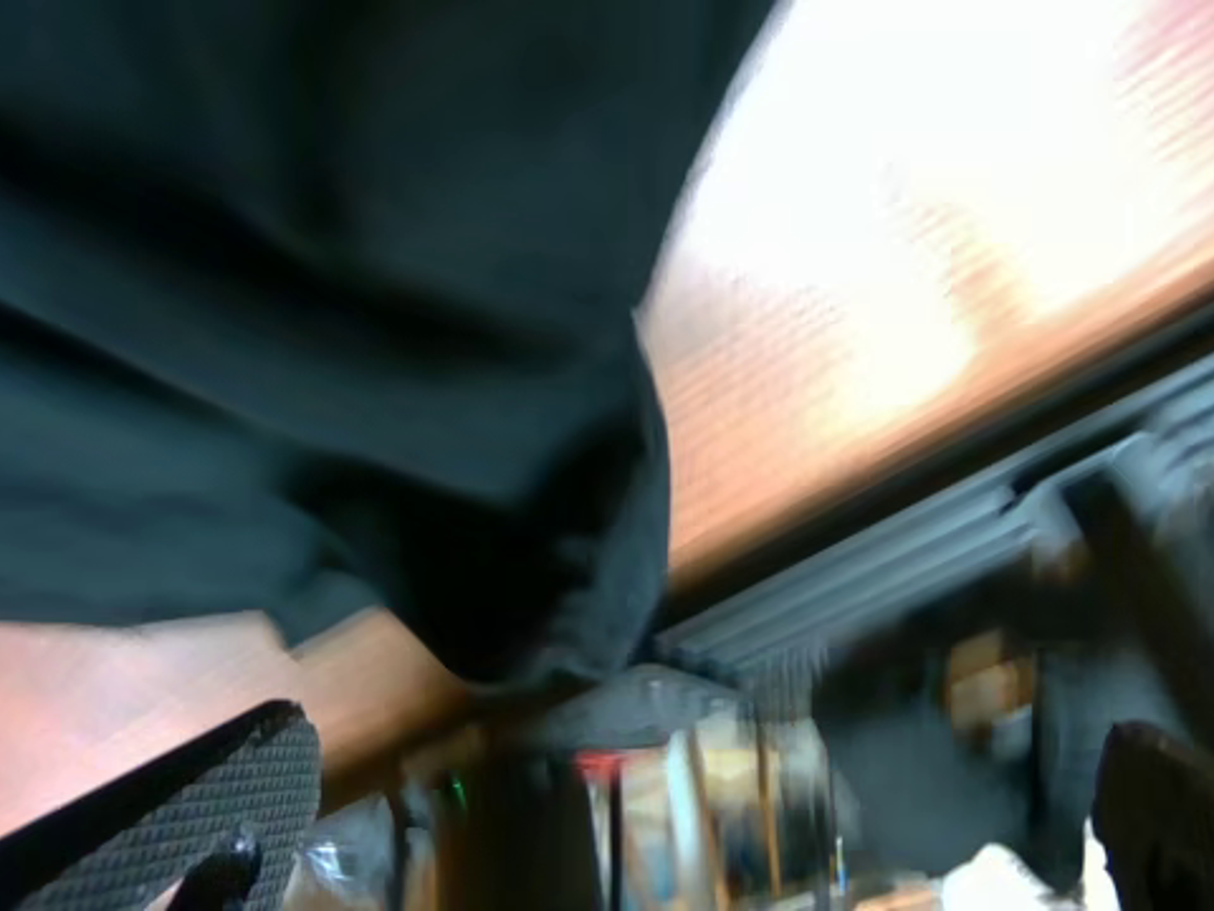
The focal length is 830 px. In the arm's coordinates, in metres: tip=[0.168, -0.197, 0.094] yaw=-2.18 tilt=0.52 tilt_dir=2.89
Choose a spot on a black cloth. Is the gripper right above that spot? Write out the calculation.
Black cloth: at (284, 216)
Going straight down, the gripper lands at: (602, 193)
Offset right in the image ≈ -0.059 m
Offset up in the image ≈ 0.002 m
Image right, in the arm's axes = (cos(yaw), sin(yaw)) = (cos(-2.18), sin(-2.18)) = (-0.572, -0.820)
Image up, in the arm's axes = (-sin(yaw), cos(yaw)) = (0.820, -0.572)
Move = offset right * image right + offset up * image up = -0.059 * (-0.572, -0.820) + 0.002 * (0.820, -0.572) = (0.035, 0.047) m
Target = tip + move = (0.168, -0.197) + (0.035, 0.047) = (0.203, -0.150) m
Distance to move = sqrt(0.035^2 + 0.047^2) = 0.059 m
Lined up (within 0.02 m)? 0.059 >= 0.02, so no
